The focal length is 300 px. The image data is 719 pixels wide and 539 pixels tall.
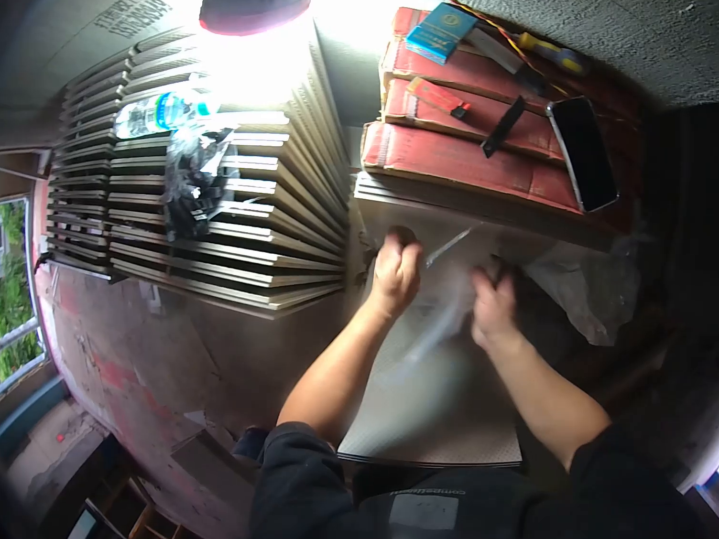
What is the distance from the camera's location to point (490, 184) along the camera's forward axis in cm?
31.9

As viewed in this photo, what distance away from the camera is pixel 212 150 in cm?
34.2

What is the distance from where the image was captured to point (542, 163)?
1.020ft

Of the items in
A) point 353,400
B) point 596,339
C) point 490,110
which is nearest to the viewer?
point 490,110

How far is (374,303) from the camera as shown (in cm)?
40.1

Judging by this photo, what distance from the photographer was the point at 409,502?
0.777 ft

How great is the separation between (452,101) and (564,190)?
188 millimetres

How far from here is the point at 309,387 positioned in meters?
0.35

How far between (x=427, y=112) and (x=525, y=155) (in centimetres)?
13.7

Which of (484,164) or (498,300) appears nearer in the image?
(484,164)

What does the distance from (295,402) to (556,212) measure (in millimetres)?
424

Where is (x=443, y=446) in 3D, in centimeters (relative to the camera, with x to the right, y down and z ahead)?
(15.6, 36.0, 50.4)

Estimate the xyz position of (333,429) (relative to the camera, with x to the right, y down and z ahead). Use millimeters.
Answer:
(-41, 205, 341)

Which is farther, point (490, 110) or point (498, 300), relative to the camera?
point (498, 300)

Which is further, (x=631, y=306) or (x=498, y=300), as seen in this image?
(x=631, y=306)

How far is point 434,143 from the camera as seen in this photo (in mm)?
325

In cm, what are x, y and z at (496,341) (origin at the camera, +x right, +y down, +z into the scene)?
(18.9, 10.3, 37.4)

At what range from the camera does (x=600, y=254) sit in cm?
45.2

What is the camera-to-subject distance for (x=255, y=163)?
370 mm

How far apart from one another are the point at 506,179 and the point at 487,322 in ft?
0.65

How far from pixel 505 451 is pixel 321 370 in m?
0.45

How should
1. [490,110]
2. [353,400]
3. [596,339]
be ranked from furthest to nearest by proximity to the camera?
[596,339], [353,400], [490,110]

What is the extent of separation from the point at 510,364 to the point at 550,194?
24.0 centimetres
